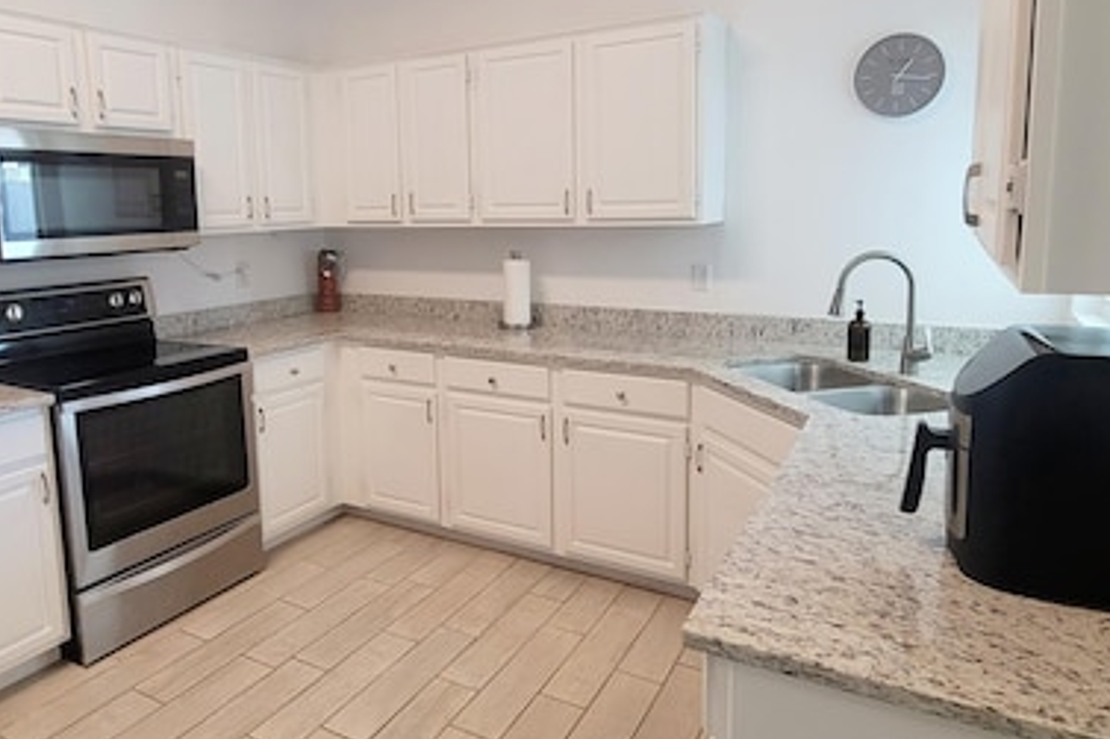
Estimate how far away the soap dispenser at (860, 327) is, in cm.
274.0
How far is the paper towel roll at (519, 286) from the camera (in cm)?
352.1
